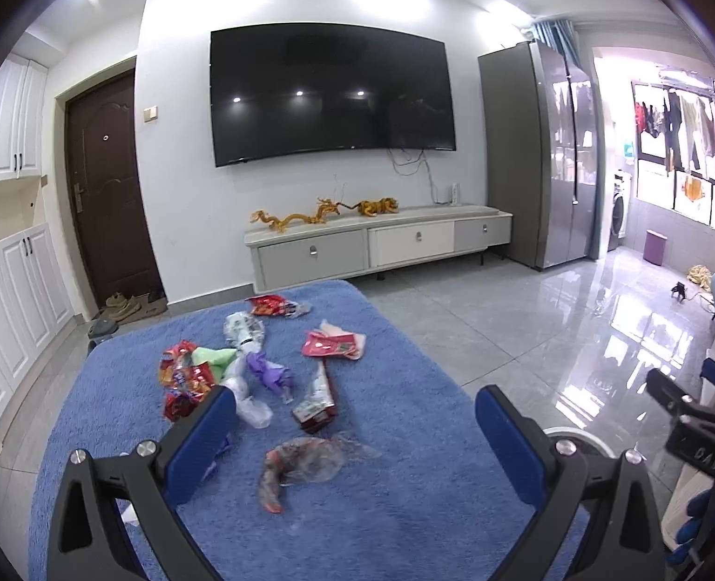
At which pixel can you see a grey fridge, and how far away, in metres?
(542, 157), 1.483 metres

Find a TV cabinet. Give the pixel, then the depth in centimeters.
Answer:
(379, 248), 159.1 centimeters

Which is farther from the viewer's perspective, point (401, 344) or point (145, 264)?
point (145, 264)

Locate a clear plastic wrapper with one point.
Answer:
(309, 462)

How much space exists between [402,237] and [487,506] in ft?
5.06

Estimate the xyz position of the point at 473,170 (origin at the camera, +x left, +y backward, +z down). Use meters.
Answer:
(-0.905, -1.968, -0.944)

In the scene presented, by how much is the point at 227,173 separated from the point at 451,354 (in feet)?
4.76

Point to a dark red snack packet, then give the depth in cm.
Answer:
(319, 401), 24.9 cm

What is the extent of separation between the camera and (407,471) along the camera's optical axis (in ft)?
0.68

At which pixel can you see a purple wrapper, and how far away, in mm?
(269, 378), 298 mm

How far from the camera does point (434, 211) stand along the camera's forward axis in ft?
5.83

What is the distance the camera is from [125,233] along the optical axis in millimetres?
1670

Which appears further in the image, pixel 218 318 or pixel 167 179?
pixel 167 179

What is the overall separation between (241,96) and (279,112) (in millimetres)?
239

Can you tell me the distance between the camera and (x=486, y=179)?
203.5 centimetres

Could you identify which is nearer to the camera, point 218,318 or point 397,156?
point 218,318

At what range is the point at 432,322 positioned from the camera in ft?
4.28

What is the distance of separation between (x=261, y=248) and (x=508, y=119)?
6.321ft

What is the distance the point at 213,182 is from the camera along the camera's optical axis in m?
1.37

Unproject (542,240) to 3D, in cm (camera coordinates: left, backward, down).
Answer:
(-130.3, -168.7, -36.5)

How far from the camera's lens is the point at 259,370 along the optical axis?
31.1cm

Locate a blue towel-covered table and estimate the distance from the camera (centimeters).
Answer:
(397, 511), 17.3 centimeters

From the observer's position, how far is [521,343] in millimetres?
1080
